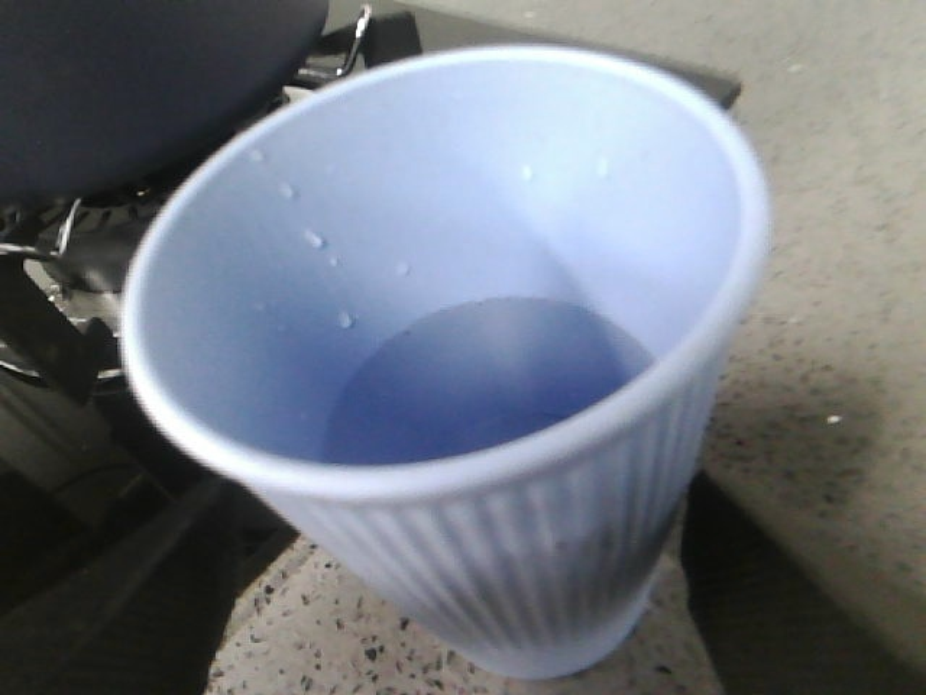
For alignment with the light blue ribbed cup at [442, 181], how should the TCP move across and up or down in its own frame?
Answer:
left 0.005 m, up 0.052 m
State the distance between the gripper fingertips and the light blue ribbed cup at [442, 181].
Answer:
0.060 m
